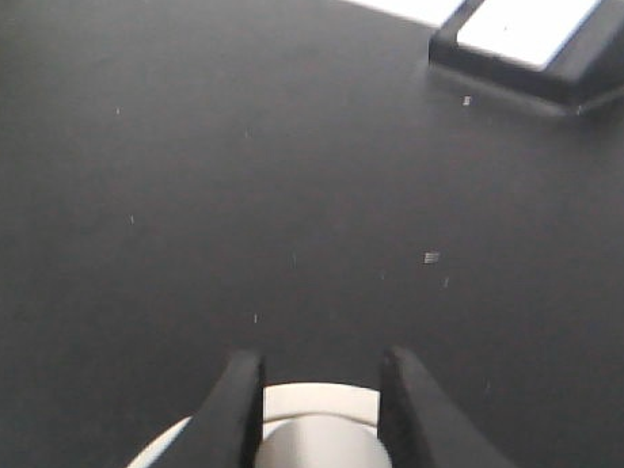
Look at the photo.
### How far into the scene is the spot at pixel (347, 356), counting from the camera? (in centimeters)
I'd say 29.7 centimeters.

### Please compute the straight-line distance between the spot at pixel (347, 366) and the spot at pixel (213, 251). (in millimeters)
~113 millimeters

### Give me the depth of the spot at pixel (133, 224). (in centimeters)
The spot at pixel (133, 224) sits about 39.1 centimeters away.

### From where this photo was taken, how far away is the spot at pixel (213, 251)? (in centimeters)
Around 36.6 centimeters.

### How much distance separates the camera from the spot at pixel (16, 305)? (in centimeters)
33.3 centimeters, roughly.

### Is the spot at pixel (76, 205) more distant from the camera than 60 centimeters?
nope

